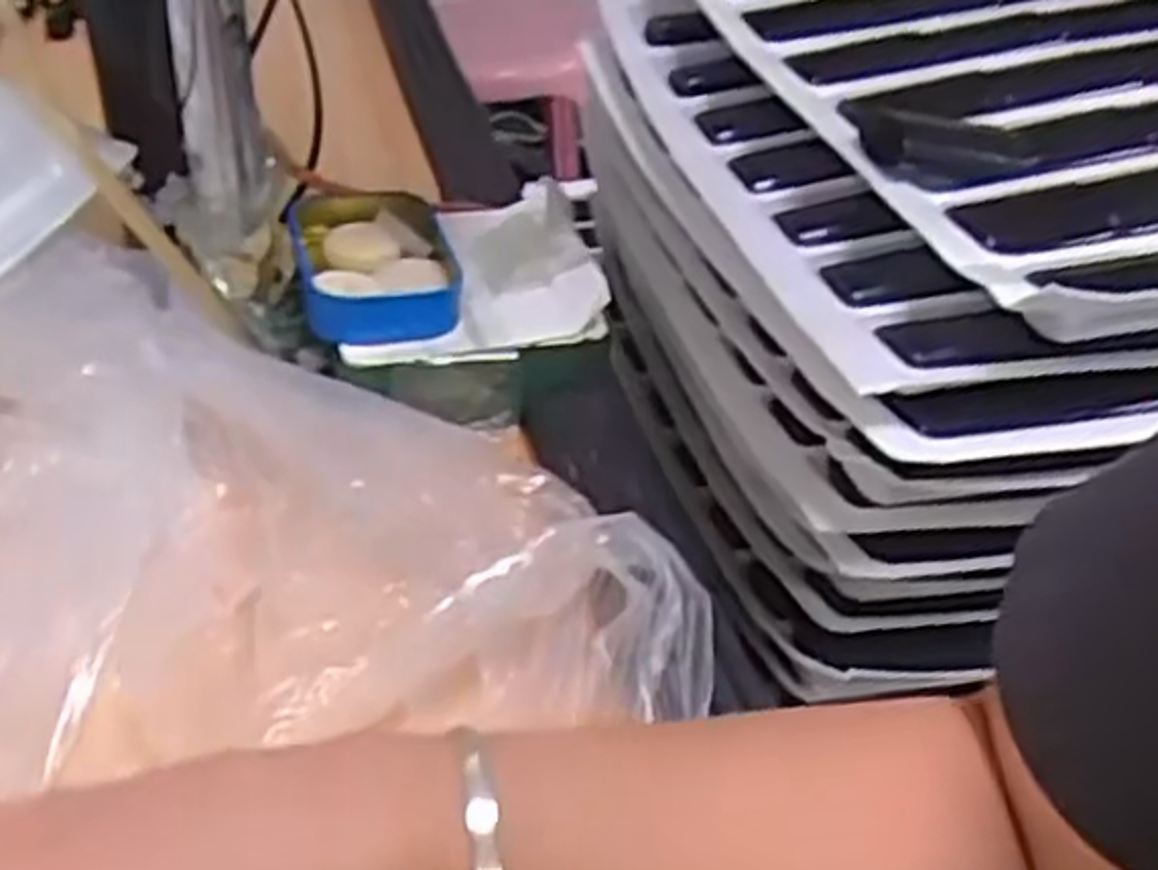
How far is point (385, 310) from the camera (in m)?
0.56
